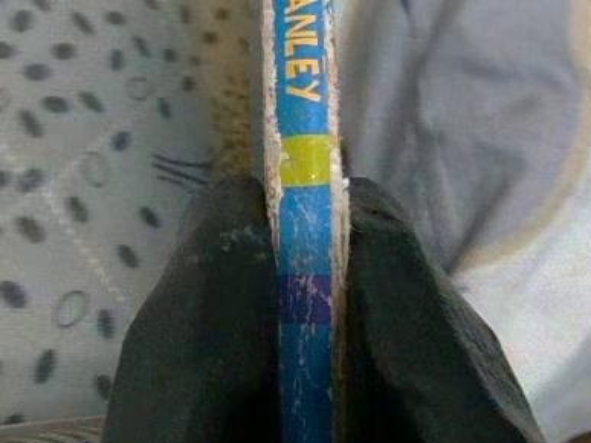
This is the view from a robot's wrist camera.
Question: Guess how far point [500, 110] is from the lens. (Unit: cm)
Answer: The camera sees point [500, 110] at a depth of 22 cm.

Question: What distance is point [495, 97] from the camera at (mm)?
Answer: The z-distance from the camera to point [495, 97] is 221 mm.

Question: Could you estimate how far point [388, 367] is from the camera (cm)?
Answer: Point [388, 367] lies at roughly 6 cm from the camera.

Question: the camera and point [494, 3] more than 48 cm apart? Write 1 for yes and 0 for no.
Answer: 0

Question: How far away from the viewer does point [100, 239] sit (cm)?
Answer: Measured from the camera, point [100, 239] is 16 cm away.

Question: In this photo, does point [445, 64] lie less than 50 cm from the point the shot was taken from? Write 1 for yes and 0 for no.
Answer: 1

